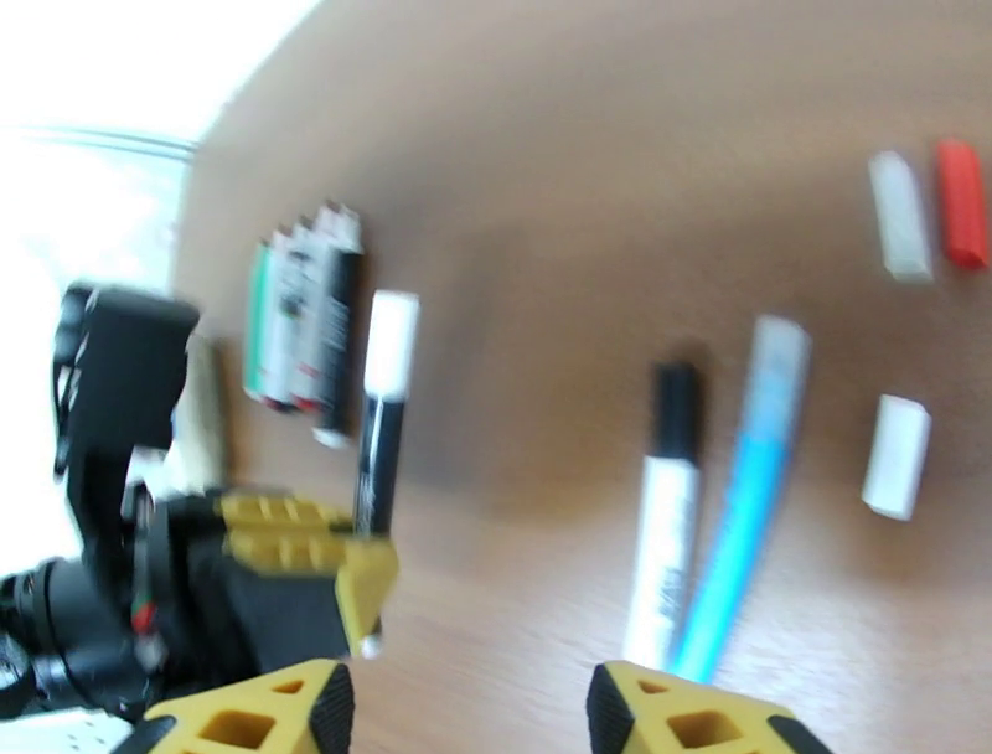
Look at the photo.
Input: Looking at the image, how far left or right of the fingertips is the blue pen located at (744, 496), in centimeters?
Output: Right: 7.6 centimeters.
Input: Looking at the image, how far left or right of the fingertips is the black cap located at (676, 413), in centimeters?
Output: Right: 5.9 centimeters.
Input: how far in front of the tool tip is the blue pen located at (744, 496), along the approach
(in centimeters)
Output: 5.7 centimeters.
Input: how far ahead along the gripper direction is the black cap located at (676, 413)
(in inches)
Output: 3.3 inches.
